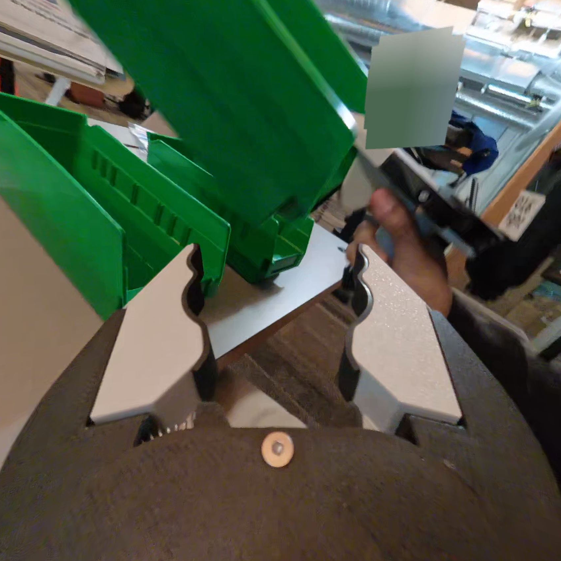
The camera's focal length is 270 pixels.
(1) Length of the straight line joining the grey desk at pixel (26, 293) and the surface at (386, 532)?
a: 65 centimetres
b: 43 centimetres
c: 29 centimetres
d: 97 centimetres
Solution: c
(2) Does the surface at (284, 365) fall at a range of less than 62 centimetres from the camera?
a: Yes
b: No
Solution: b
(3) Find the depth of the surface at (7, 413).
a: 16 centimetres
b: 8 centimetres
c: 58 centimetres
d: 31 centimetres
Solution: a
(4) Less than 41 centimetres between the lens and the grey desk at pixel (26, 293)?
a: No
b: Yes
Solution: b
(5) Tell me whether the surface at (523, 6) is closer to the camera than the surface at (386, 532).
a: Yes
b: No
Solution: b
